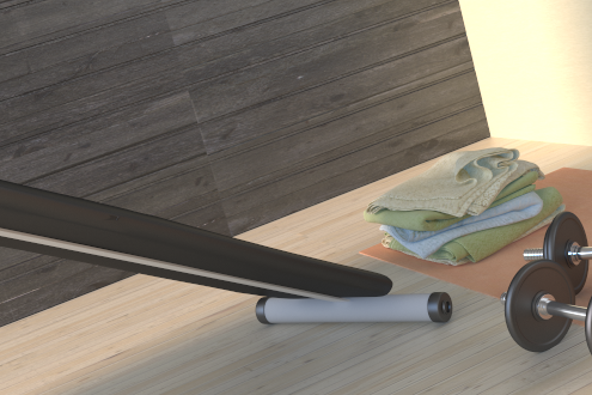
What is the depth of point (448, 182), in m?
2.683
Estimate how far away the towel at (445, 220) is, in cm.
277.0
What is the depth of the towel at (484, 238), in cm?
275.6
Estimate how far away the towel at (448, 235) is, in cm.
275.8
